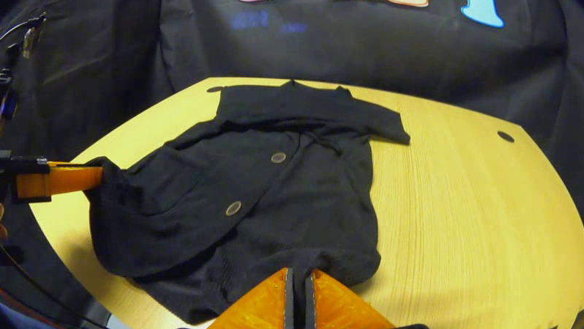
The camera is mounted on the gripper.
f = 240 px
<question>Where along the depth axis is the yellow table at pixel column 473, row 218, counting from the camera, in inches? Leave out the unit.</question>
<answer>9.4</answer>
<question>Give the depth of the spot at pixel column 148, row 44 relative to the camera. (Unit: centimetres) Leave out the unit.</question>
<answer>82.0</answer>
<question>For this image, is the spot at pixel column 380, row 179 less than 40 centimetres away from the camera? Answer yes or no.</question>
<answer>Yes</answer>
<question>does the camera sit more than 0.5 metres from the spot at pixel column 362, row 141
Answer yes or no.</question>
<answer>No</answer>
